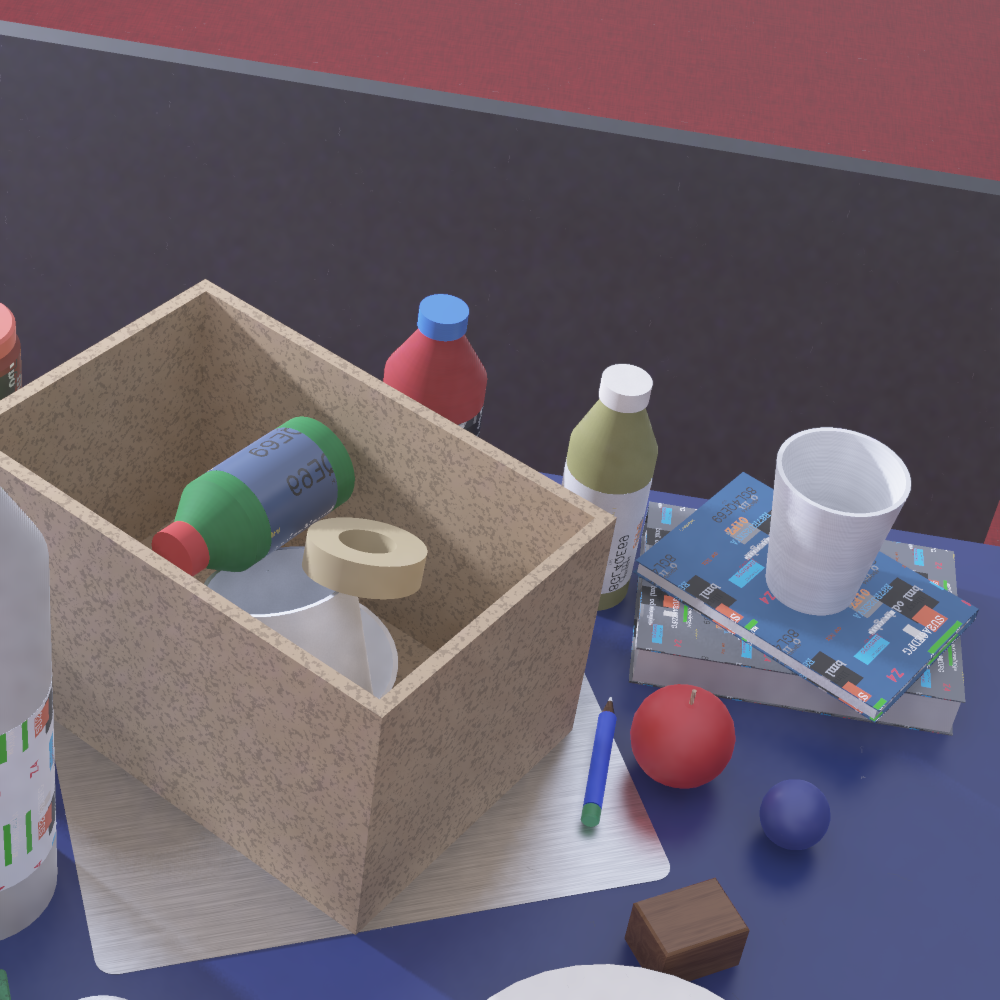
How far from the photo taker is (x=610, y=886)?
3.867 ft

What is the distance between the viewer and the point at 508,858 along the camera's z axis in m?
1.19

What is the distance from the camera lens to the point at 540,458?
177.7 cm

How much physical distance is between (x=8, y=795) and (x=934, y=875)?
521 millimetres

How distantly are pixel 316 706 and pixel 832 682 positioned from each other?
0.36 meters

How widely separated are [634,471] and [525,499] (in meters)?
0.12

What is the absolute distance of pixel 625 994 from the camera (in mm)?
1106

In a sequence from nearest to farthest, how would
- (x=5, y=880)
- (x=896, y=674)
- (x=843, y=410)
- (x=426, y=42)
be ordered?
(x=5, y=880)
(x=896, y=674)
(x=843, y=410)
(x=426, y=42)

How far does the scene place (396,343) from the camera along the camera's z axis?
1715 mm

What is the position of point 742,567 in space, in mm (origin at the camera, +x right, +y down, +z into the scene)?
(151, 42, 1328)

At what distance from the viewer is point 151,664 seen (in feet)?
3.70

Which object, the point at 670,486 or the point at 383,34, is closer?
the point at 670,486

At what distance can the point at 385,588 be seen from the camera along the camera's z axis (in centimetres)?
113.1

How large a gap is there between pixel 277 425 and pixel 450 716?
266mm

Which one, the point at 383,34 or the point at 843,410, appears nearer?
the point at 843,410

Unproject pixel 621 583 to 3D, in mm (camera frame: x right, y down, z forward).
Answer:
(76, 52, 1337)

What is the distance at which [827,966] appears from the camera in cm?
115.6

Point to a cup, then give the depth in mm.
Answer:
(824, 539), 1252 mm

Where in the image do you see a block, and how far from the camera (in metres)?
(687, 931), 1.121 metres
